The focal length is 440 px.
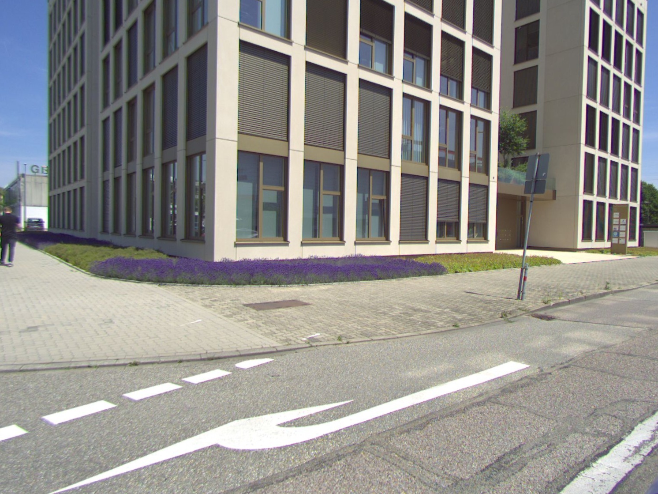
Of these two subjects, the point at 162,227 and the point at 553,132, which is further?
the point at 553,132

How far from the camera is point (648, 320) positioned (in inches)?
322

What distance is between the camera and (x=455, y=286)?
40.2 ft

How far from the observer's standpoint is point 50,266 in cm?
1411

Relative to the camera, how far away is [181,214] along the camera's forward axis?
16.4 m

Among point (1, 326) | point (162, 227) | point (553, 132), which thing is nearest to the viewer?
point (1, 326)

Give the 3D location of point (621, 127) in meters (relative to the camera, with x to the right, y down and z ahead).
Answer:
(25.24, -9.89, 36.96)

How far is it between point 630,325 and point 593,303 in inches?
115

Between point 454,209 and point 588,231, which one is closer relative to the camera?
point 454,209

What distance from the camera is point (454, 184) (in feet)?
73.3

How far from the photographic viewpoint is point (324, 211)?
695 inches

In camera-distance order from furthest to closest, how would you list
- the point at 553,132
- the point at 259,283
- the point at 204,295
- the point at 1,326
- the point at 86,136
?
the point at 553,132
the point at 86,136
the point at 259,283
the point at 204,295
the point at 1,326

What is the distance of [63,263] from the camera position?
15.1 m

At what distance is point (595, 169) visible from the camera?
111ft

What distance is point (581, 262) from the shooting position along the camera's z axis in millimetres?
21378

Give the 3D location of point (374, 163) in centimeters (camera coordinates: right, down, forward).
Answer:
(194, -344, 1865)

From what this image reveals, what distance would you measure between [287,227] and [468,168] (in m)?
11.7

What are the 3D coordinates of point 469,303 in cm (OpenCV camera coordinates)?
(321, 124, 995)

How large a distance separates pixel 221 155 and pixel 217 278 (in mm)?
4981

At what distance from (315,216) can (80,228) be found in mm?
22386

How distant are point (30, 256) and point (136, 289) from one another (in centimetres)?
1042

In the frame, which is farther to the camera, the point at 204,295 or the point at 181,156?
the point at 181,156

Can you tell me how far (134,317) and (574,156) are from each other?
3388 cm
